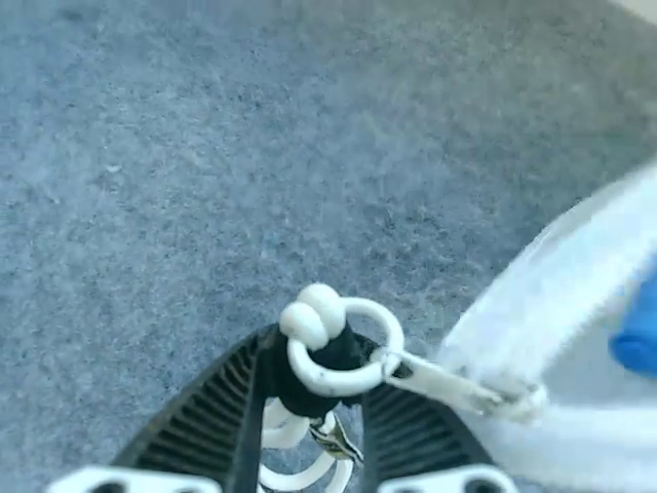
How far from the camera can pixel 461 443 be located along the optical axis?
0.09 m

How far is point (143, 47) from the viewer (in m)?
0.30

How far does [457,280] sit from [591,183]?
11.2 cm

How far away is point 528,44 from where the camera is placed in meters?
0.34

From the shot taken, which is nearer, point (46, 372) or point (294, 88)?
point (46, 372)

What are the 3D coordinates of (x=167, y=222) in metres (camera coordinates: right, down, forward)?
(-0.089, -0.013, 0.238)

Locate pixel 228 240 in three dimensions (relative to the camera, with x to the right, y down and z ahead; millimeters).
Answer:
(-57, -3, 235)

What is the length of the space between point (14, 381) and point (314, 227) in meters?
0.15

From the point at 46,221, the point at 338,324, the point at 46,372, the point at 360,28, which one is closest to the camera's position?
the point at 338,324

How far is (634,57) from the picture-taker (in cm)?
34.0

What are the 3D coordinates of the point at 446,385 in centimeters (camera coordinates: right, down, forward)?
(2.2, 2.9, 9.6)

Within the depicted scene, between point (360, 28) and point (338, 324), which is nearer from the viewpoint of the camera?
point (338, 324)

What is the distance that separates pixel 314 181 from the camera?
0.26 m

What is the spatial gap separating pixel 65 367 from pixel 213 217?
0.10m

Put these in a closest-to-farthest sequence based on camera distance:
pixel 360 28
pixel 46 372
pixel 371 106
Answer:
pixel 46 372, pixel 371 106, pixel 360 28

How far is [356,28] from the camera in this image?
0.33m

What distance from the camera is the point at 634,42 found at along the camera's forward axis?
0.35 metres

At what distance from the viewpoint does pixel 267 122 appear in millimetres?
279

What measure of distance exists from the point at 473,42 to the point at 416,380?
0.997ft

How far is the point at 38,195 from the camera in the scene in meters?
0.24

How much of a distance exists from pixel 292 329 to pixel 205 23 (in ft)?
0.94

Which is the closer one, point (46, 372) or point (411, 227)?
point (46, 372)

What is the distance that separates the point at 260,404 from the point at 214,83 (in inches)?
9.55
